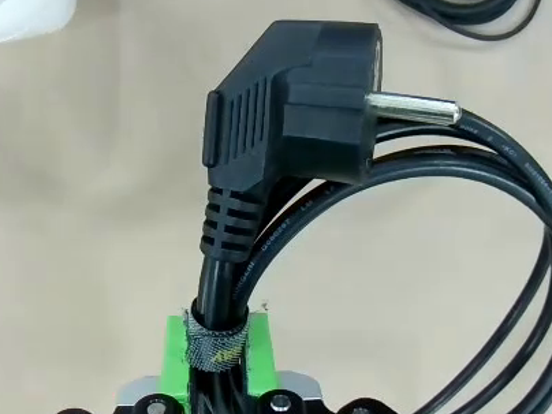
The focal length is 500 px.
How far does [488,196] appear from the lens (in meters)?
0.35

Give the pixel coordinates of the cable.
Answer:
[522, 245]

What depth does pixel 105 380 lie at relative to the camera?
339mm

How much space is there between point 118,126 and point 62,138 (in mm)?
40

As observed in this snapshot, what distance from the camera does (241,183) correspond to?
11.7 cm

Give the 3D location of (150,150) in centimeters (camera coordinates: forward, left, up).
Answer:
(31.6, 8.2, 3.7)

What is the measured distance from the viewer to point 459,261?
35.4 centimetres

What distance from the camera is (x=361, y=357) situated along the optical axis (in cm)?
35.8

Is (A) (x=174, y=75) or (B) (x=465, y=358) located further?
(B) (x=465, y=358)

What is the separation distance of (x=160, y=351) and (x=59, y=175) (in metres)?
0.14

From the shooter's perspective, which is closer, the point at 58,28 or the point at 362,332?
the point at 58,28

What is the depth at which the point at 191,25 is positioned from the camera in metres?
0.31

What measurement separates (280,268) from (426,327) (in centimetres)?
12.5

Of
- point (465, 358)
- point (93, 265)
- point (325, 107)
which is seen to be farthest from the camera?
point (465, 358)

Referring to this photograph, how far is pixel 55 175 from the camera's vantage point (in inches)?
12.25

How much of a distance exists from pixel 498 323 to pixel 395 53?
0.22 m

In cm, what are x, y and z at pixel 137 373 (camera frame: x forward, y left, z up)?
(34.1, 10.1, -12.3)

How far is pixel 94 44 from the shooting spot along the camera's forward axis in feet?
0.99
